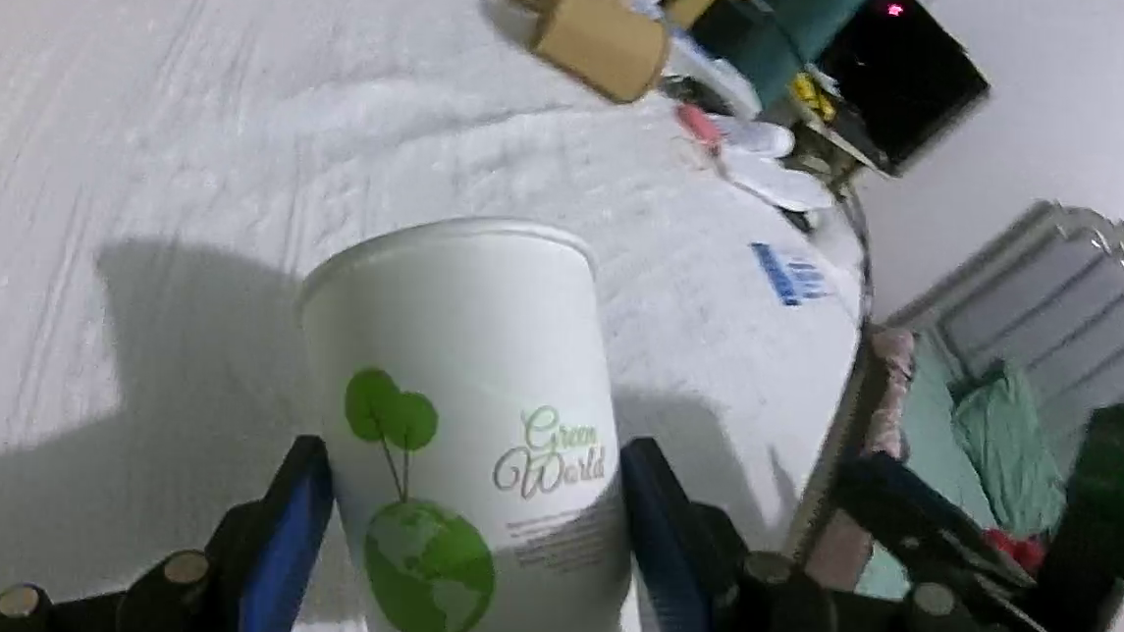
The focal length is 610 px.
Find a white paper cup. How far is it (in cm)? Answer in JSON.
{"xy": [454, 348], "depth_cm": 9.6}
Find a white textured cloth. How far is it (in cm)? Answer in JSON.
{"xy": [13, 220], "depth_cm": 14.9}
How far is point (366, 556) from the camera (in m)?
0.097
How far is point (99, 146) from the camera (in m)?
0.181
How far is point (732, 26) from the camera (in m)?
0.534
